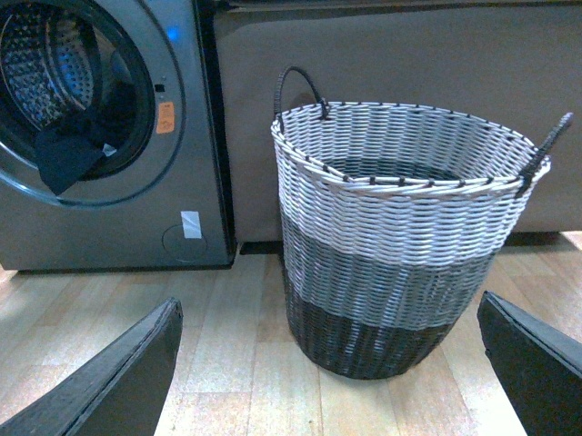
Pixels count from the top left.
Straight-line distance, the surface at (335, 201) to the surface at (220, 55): 39 centimeters.
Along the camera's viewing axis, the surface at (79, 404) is 6 centimeters out.
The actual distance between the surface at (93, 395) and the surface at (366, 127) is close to 73 centimeters.
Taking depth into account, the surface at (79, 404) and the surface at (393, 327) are 56 centimeters apart.
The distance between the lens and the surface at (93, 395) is 7 centimeters.
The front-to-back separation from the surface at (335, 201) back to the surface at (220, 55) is 19 centimeters.
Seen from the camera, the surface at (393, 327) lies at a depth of 57 centimeters.
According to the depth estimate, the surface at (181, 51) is 67 centimeters from the camera.
